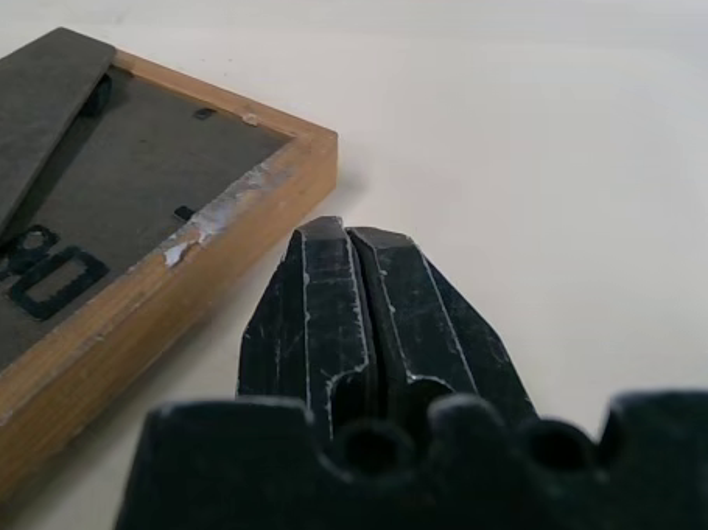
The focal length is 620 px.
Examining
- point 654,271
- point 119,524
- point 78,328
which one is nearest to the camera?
point 119,524

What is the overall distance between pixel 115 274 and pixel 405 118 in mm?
111

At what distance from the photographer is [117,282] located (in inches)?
4.85

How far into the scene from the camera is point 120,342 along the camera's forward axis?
0.387 feet

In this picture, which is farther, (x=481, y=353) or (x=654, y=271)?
(x=654, y=271)

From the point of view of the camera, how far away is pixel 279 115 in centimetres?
17.4

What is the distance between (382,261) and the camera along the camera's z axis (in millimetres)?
83

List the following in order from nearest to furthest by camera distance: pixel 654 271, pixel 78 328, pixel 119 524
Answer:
pixel 119 524 < pixel 78 328 < pixel 654 271

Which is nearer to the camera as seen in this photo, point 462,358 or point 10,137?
point 462,358

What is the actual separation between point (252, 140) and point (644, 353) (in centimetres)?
10.9

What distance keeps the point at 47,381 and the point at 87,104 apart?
101mm

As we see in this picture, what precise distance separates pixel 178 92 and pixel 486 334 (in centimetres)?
14.5

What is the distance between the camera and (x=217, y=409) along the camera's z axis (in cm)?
6.0

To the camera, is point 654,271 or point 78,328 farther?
point 654,271

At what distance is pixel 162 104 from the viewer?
0.590ft

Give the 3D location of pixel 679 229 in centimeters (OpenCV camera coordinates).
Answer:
(8.6, -1.0, 17.0)

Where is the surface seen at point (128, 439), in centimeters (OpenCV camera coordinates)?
(-4.4, 3.4, 11.9)

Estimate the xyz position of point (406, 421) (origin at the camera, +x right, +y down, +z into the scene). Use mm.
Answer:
(6, 17, 68)

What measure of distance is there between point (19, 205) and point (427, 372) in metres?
0.121

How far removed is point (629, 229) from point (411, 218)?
0.058m

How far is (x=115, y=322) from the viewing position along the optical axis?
0.380ft

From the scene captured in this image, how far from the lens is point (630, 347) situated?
141mm

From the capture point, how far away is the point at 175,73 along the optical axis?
0.193 m
